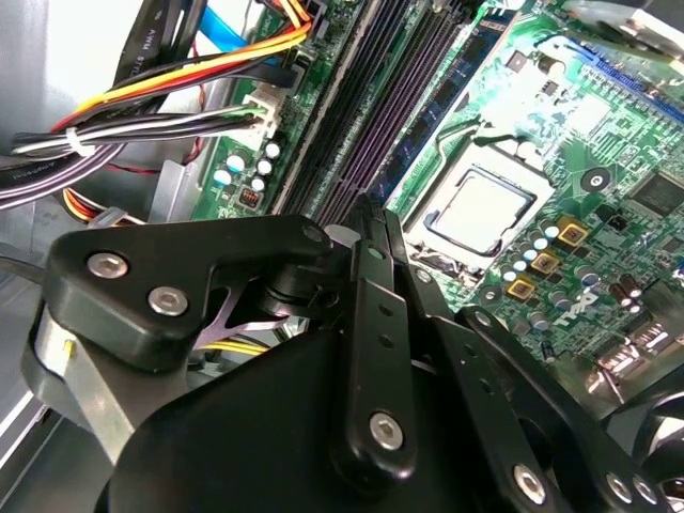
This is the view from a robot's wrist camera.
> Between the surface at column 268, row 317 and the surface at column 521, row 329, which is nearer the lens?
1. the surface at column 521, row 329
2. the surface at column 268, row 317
2
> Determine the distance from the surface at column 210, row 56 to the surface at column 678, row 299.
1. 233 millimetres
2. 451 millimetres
1
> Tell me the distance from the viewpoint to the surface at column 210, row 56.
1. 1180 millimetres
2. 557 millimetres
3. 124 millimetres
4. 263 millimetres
3
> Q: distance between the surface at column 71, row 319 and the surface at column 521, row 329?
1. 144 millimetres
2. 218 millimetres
2
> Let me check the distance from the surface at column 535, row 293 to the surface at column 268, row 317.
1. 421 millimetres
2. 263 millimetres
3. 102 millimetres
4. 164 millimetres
4
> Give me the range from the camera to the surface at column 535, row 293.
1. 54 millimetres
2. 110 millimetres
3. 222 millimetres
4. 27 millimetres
3
